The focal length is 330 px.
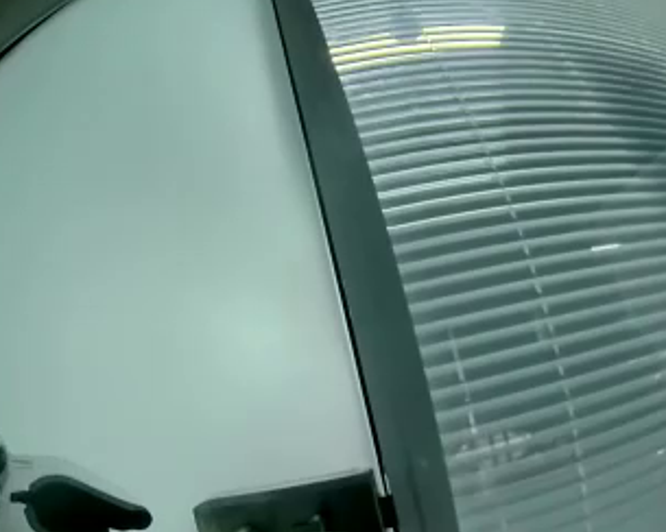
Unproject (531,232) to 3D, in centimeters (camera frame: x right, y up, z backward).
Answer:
(20.9, 4.6, -32.4)

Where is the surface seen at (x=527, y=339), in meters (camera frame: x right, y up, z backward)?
(0.191, -0.063, -0.285)

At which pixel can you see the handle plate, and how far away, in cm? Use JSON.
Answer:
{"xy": [289, 513], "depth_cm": 21.8}

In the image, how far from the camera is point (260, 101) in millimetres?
427

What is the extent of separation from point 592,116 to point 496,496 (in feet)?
1.615

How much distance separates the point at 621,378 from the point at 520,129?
0.311 meters

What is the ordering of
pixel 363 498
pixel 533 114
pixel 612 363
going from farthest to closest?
pixel 533 114 → pixel 612 363 → pixel 363 498

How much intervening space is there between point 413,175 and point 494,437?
28.2 centimetres

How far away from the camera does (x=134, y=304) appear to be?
0.346m

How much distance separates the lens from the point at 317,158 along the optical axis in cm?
35.4

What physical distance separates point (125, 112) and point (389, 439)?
1.881ft

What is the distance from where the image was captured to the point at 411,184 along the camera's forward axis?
354 mm

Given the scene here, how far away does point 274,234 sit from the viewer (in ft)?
1.162

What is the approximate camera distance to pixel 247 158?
395 millimetres

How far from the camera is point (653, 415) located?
23.4 centimetres

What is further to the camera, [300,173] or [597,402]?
[300,173]

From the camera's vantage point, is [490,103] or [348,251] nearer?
[348,251]

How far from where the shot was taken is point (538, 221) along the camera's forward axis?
32.8 centimetres
